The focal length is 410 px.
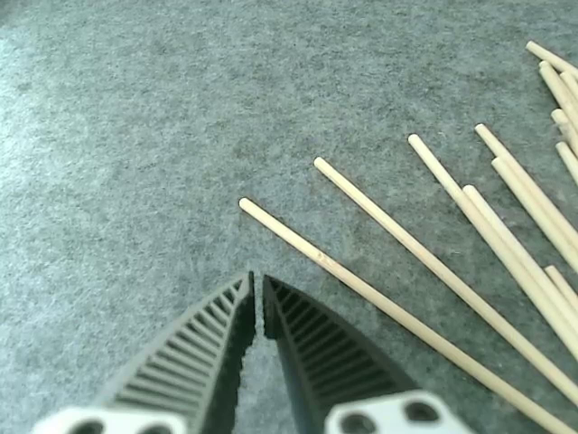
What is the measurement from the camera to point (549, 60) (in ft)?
0.748

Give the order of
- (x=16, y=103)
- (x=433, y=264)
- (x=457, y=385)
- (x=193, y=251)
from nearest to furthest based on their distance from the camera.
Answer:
1. (x=457, y=385)
2. (x=433, y=264)
3. (x=193, y=251)
4. (x=16, y=103)

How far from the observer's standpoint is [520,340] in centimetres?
16.1

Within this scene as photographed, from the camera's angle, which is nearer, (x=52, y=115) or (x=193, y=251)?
(x=193, y=251)

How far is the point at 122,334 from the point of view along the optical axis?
0.605 ft

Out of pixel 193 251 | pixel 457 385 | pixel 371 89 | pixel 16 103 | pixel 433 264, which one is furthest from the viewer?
pixel 16 103

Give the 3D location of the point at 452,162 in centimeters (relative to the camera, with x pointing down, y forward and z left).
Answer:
(-2.8, 20.8, -8.4)

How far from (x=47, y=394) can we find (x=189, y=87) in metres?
0.181

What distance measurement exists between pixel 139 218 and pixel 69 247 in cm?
3.7

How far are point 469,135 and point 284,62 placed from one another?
0.388 feet

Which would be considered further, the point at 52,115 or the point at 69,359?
the point at 52,115

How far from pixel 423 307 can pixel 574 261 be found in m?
0.067

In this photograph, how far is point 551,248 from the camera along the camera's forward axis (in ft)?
0.593

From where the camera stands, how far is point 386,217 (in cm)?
19.3

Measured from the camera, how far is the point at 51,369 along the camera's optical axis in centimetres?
18.1

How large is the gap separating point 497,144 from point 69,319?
223mm

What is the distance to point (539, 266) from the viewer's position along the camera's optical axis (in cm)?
17.8

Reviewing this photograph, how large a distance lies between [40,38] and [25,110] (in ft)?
0.239

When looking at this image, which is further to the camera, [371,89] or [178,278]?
[371,89]

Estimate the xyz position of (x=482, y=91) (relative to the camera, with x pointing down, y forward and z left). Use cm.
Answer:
(-7.0, 22.7, -10.8)

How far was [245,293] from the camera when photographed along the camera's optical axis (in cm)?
11.7

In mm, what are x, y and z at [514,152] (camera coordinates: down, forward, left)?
(-33, 207, -115)

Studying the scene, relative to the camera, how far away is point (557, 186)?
195mm
